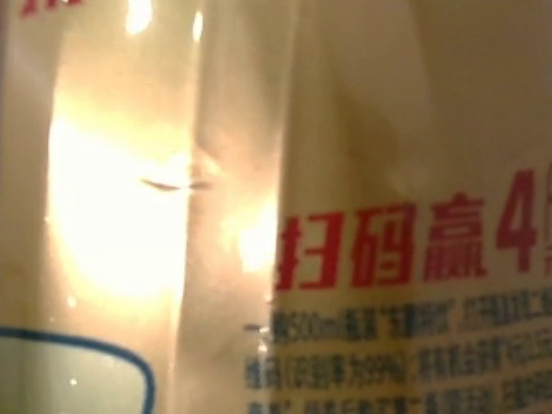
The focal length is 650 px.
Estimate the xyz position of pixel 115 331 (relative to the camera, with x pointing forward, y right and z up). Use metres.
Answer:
(0.055, -0.013, -0.010)

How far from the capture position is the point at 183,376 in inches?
2.08

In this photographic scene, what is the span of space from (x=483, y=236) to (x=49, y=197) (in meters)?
0.037

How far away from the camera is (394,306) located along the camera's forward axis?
5.2 cm

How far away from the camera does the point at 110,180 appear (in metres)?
0.056

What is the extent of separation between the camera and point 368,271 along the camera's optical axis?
0.173 ft

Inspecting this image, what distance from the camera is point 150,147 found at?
0.056m

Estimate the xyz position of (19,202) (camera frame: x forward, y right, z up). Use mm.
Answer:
(59, -22, 0)

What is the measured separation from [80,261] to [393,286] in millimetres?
26

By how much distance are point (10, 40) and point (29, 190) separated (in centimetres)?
1.3

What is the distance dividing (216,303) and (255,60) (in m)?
0.020

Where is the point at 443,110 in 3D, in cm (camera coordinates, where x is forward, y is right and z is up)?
(5.5, 1.4, 0.8)

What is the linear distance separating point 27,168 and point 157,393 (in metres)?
0.022

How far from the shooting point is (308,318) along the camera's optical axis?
52mm

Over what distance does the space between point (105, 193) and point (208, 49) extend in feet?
0.048

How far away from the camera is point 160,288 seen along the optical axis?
0.054 m

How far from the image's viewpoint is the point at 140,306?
0.178 feet

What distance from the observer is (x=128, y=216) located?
5.5cm
